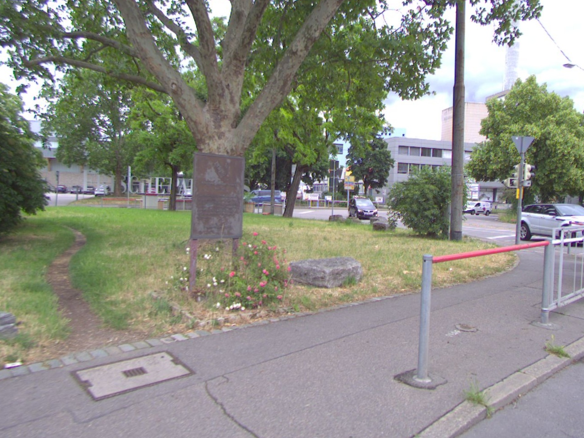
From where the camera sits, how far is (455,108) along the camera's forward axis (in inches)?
582

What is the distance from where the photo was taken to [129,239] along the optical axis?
12805 mm

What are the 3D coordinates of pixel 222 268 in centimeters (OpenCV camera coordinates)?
(-85, 59, 559)

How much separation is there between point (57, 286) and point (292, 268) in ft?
11.6

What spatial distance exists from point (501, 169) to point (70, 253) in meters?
41.9

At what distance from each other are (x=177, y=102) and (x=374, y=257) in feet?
16.1

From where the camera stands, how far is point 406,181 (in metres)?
17.1

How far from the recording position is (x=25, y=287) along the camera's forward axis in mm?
6256

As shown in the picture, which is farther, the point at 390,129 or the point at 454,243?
the point at 390,129

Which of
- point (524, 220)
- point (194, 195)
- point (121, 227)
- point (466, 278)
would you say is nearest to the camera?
point (194, 195)

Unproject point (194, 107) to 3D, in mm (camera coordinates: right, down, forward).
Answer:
(-1957, -2166, 9011)

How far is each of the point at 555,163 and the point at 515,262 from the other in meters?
36.2

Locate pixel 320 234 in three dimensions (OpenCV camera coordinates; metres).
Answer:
(0.99, 0.52, 15.74)

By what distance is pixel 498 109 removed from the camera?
44068 mm

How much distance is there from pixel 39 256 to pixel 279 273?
503 cm

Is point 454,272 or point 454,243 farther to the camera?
point 454,243

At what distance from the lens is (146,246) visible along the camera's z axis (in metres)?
9.97

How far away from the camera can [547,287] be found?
743 cm

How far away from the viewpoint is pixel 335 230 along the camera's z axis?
1847cm

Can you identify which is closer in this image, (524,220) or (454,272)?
(454,272)

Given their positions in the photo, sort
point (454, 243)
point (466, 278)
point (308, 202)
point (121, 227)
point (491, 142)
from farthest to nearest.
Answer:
point (308, 202) → point (491, 142) → point (121, 227) → point (454, 243) → point (466, 278)

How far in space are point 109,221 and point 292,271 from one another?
15291 millimetres

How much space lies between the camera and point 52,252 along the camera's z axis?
371 inches
